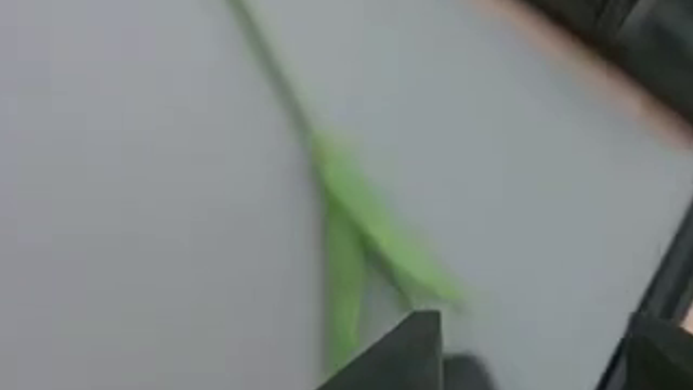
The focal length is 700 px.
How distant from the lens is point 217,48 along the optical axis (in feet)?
1.003

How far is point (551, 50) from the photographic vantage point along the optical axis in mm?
317

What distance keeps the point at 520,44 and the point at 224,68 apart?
0.432 ft

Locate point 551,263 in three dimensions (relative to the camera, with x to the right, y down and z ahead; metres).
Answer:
(0.090, 0.030, 0.297)

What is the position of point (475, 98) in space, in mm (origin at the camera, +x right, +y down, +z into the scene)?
(59, -43, 310)

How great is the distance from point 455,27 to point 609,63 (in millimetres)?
75

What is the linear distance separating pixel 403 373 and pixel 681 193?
0.274 meters

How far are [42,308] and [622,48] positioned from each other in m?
0.265

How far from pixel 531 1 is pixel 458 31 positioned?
3.9cm

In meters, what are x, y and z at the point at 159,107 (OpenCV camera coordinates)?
(-0.073, -0.035, 0.300)

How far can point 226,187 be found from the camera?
11.74 inches

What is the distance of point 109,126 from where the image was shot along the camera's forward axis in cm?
29.7

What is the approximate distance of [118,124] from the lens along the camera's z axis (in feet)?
0.977

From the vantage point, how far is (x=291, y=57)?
1.008 feet

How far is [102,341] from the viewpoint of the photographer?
0.285m

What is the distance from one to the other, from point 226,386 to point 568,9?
22.2cm

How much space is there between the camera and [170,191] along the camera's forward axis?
29.6cm

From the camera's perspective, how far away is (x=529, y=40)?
31.8cm
